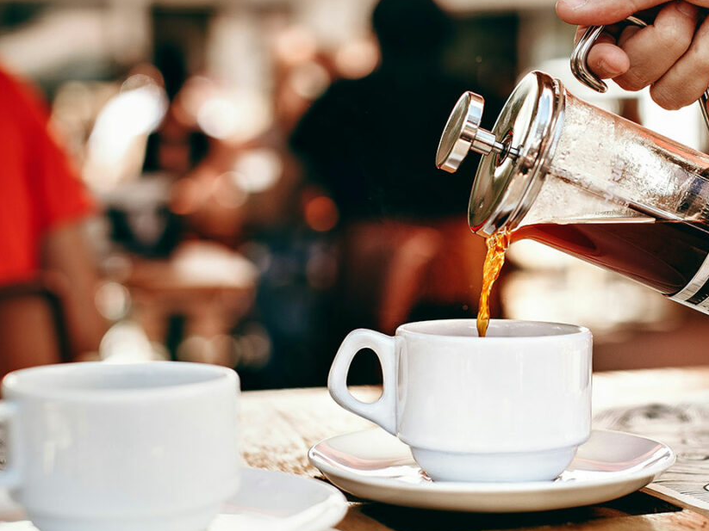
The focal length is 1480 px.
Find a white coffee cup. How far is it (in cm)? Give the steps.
Pixel: (480, 395)
Edges: (330, 377), (587, 408)
Span in pixels = sqrt((587 - 330)^2 + (408 - 377)^2) = 259 px
True span: about 10.4 cm
Depth = focal length * true span / span in pixels = 1480 * 10.4 / 259 = 59.4 cm
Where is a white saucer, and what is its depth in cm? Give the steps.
Pixel: (413, 488)
Edges: (309, 459), (661, 472)
Span in pixels = sqrt((661 - 309)^2 + (472 - 459)^2) = 352 px
True span: about 14.4 cm
Depth = focal length * true span / span in pixels = 1480 * 14.4 / 352 = 60.5 cm
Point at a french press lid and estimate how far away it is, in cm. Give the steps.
Pixel: (505, 150)
Edges: (472, 227), (537, 71)
Span in pixels = sqrt((537 - 472)^2 + (227 - 71)^2) = 169 px
True span: about 6.9 cm
Depth = focal length * true span / span in pixels = 1480 * 6.9 / 169 = 60.4 cm
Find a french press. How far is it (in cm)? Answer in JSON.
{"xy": [651, 206], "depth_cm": 61.7}
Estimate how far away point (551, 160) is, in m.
0.59
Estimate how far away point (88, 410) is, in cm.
49.9
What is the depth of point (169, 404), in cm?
50.5
